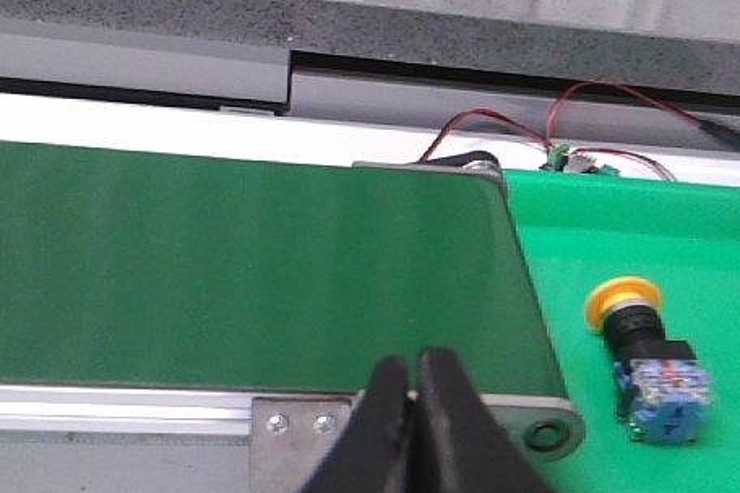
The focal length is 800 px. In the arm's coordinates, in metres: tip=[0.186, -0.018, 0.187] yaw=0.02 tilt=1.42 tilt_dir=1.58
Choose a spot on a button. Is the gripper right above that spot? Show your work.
Button: at (646, 364)
Going straight down, the gripper lands: below the picture
Gap right in the picture ≈ 0.110 m
Gap up in the picture ≈ 0.187 m
Picture right, in the arm's axes = (cos(yaw), sin(yaw)) = (cos(0.02), sin(0.02)) = (1.000, 0.020)
Picture up, in the arm's axes = (-sin(yaw), cos(yaw)) = (-0.020, 1.000)
Move = gap right × picture right + gap up × picture up = 0.110 × (1.000, 0.020) + 0.187 × (-0.020, 1.000) = (0.106, 0.189) m
New position = tip + move = (0.186, -0.018) + (0.106, 0.189) = (0.292, 0.171) m
Distance to move = √(0.106² + 0.189²) = 0.217 m
Lined up (within 0.02 m)? 0.217 ≥ 0.02, so no
